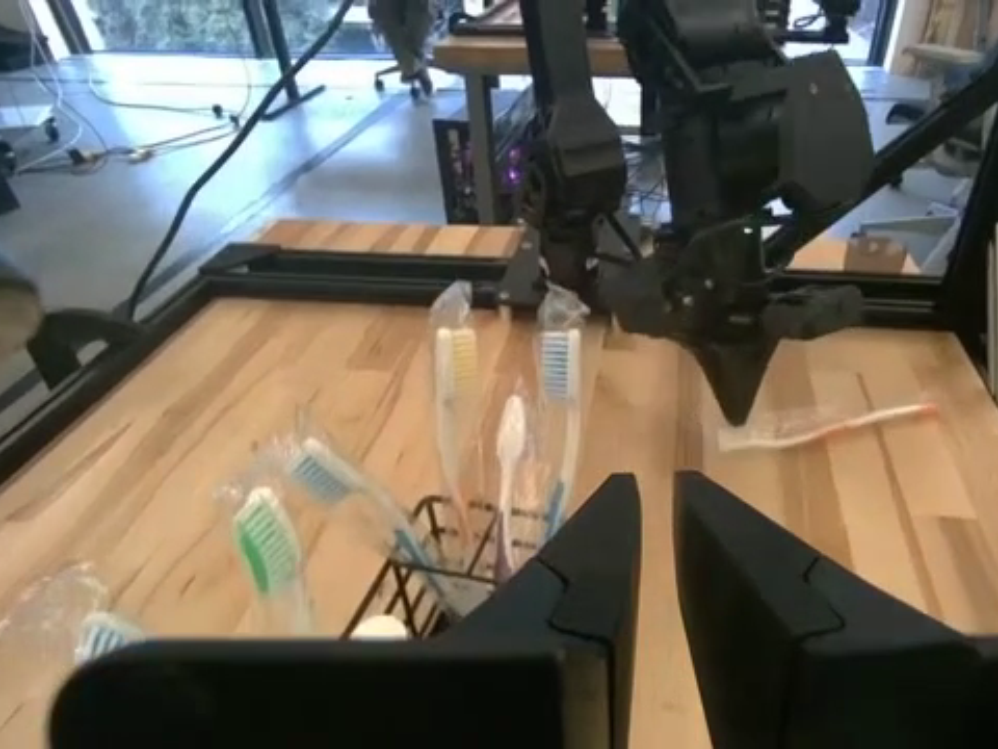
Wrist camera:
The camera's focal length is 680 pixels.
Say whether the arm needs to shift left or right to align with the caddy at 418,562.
left
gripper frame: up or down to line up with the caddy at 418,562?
down
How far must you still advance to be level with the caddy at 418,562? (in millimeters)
148
